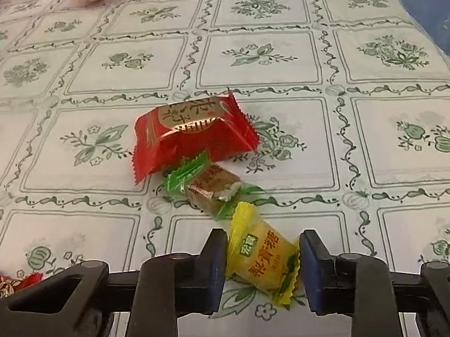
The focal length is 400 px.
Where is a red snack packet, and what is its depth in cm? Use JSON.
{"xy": [174, 133], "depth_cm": 19.7}
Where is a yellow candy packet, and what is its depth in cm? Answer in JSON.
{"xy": [262, 257], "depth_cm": 14.1}
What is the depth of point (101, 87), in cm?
27.3
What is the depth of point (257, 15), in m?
0.34
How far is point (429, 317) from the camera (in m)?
0.08
